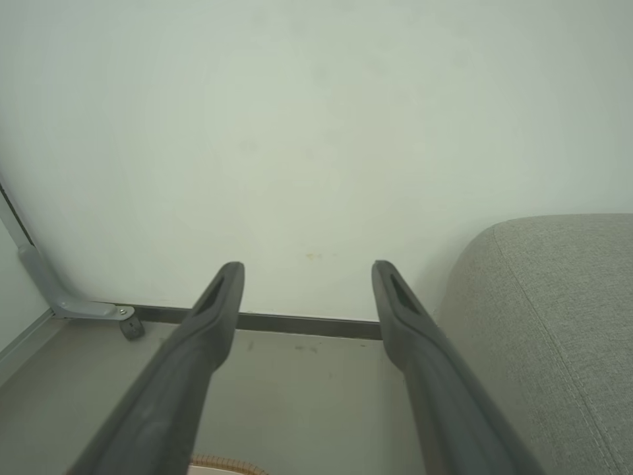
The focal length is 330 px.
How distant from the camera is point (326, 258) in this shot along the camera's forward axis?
0.625 m

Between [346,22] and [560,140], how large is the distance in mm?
332

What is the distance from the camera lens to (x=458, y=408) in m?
0.062

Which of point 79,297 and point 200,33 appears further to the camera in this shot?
point 79,297

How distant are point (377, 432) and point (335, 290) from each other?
0.267 m

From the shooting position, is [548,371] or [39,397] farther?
[39,397]

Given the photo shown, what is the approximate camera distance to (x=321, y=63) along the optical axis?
470 mm

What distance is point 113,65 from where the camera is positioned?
0.532 m

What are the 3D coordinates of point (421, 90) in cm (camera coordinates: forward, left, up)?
(45.8, -14.7, 20.2)

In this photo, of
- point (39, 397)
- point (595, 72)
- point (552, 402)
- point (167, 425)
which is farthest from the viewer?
point (39, 397)

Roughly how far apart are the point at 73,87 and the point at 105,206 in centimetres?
21.7

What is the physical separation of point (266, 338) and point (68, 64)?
0.617 metres

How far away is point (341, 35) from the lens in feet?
1.472

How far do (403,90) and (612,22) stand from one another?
24.9cm

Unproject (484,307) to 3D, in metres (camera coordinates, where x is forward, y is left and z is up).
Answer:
(0.371, -0.199, -0.082)

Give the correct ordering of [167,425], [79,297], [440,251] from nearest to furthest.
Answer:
[167,425], [440,251], [79,297]

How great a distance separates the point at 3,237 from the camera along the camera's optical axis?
27.05 inches

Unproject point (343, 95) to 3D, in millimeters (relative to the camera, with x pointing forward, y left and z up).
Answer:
(483, -43, 203)

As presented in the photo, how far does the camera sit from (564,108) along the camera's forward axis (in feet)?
1.407

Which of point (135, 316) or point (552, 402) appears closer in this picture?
point (552, 402)

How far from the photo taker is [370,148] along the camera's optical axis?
51.0 centimetres

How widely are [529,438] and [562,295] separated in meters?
0.137

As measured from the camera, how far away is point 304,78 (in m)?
0.484
